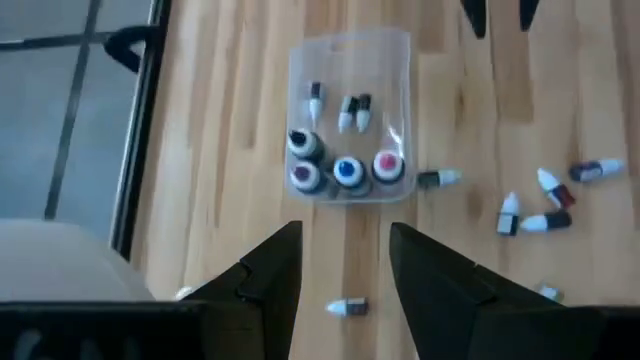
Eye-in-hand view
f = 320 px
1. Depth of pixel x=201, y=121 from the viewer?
19.2 inches
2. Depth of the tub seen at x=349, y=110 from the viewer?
16.7 inches
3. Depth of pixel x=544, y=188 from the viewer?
13.9 inches
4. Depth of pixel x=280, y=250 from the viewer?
3.2 inches
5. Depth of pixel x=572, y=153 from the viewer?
14.2 inches
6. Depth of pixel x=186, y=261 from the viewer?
17.7 inches
